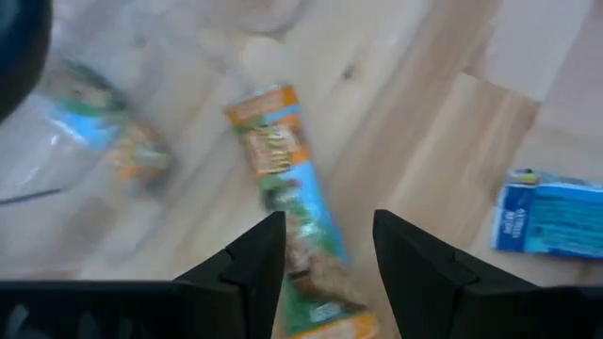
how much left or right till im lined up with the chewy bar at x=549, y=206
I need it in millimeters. That's 102 millimeters right.
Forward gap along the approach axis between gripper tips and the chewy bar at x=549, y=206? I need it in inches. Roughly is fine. Looks like 1 inch.
